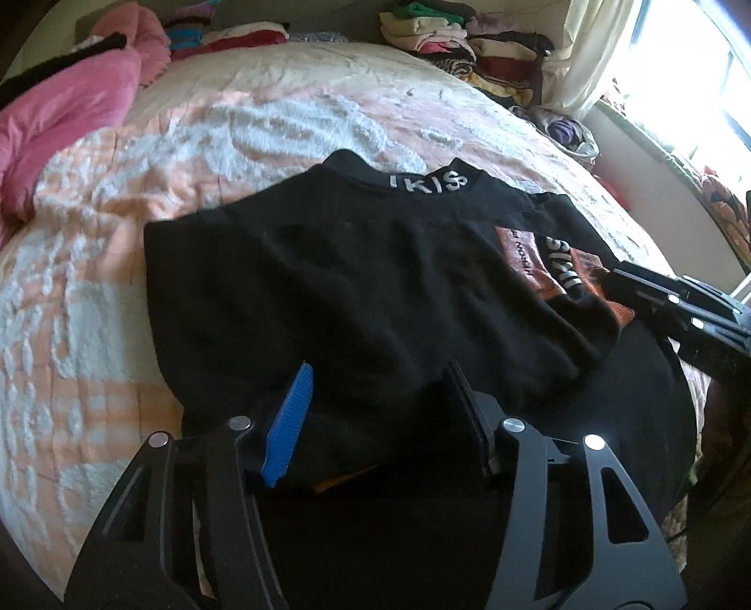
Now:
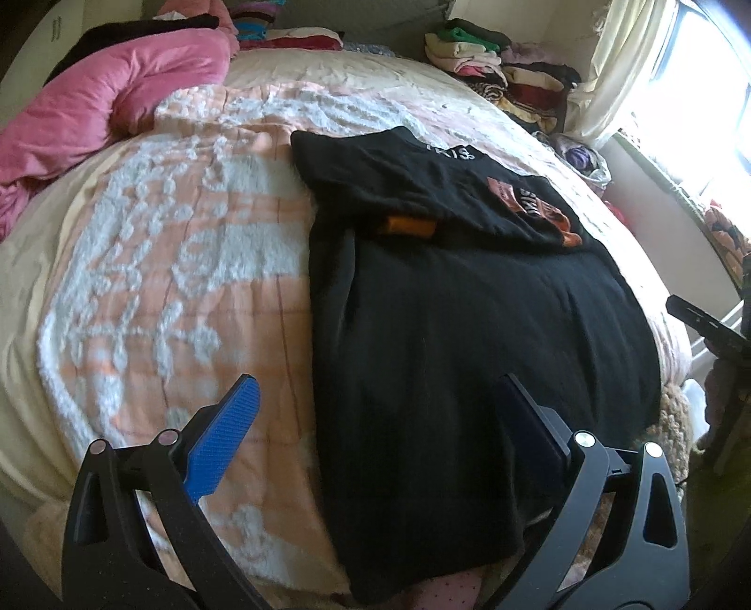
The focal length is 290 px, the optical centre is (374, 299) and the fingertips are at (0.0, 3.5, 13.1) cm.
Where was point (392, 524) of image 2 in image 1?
out of view
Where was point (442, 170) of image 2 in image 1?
[419, 241]
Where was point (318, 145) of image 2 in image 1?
[180, 249]
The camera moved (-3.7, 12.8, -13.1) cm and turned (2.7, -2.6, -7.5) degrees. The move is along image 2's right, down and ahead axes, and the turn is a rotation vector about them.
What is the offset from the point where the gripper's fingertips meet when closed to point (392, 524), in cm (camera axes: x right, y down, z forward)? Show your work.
Same point in image 1: out of view, so can't triangulate
Depth by eye ≈ 11.4 cm
Right of the camera ≈ 0.9 cm
Down from the camera ≈ 11.4 cm
From the fingertips = (right, down, depth) - fingertips = (0.9, 11.4, 11.4) - (0.0, 3.5, 13.1) = (0.9, 7.9, -1.7) cm
Between the fingers? no
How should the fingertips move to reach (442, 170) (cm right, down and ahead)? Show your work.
Same point in image 1: (419, 241)
Lens distortion: too large to triangulate
Depth by eye ≈ 30.6 cm
Right of the camera ≈ 7.8 cm
Down from the camera ≈ -14.9 cm
From the fingertips = (right, down, depth) - fingertips = (7.8, -14.9, 30.6) - (0.0, 3.5, 13.1) = (7.8, -18.4, 17.5) cm
Between the fingers? no
